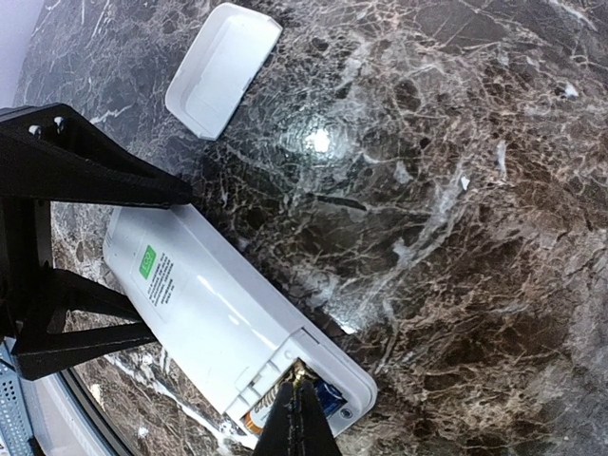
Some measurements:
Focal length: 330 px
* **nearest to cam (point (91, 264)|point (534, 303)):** point (534, 303)
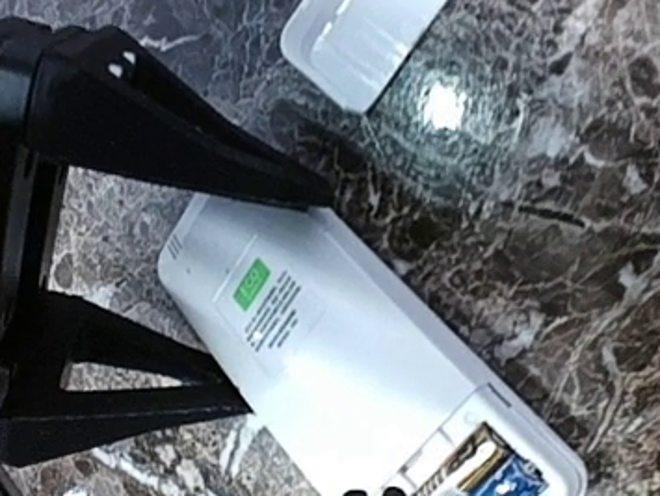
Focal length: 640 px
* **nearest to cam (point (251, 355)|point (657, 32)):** point (657, 32)
